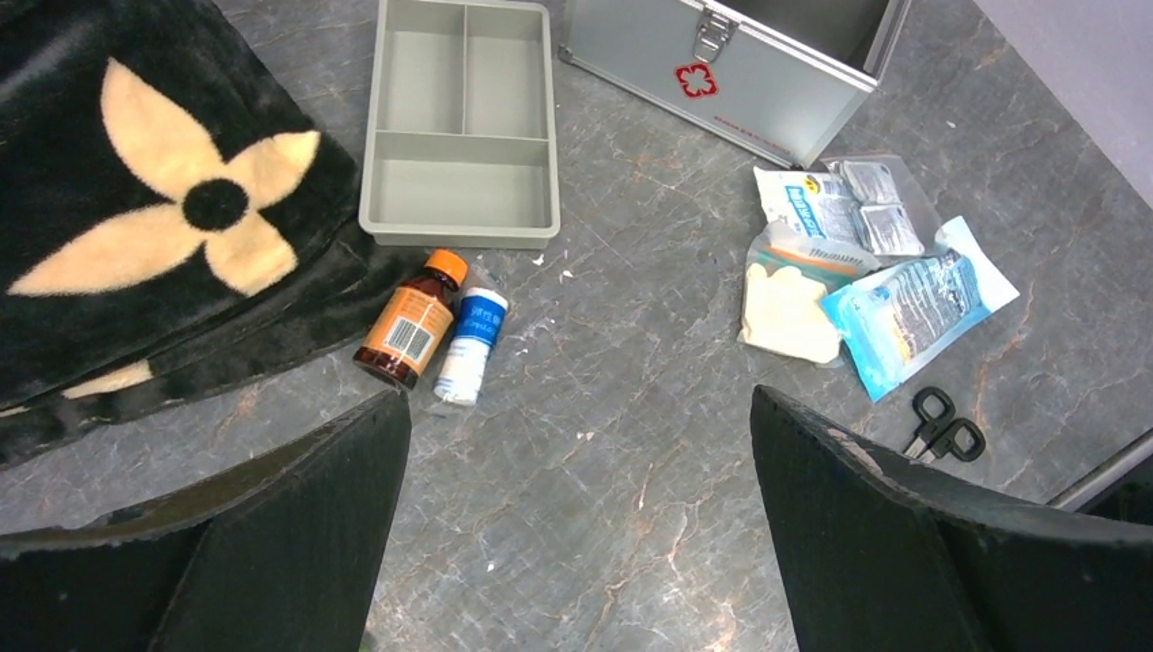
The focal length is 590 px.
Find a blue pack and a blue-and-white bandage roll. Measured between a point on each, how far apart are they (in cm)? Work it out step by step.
Blue pack: pixel (902, 313), depth ~ 47.9 cm
Blue-and-white bandage roll: pixel (482, 306), depth ~ 41.4 cm
Gap in the image plane ~ 33.2 cm
Depth gap = 47.9 - 41.4 = 6.5 cm
Distance = sqrt(gap in the image plane**2 + depth gap**2) = sqrt(33.2**2 + 6.5**2) = 33.8 cm
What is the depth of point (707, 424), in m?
0.443
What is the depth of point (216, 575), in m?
0.071
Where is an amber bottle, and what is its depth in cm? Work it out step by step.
Pixel: (394, 353)
Edge pixels: (380, 376), (458, 257)
Size in pixels = sqrt((458 - 380)**2 + (376 - 257)**2) = 142 px
True size ~ 10.0 cm
Distance from the camera = focal length * true size / size in pixels = 590 * 10.0 / 142 = 41.5 cm
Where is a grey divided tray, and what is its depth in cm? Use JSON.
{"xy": [458, 190], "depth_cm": 47.4}
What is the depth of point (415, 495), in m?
0.395
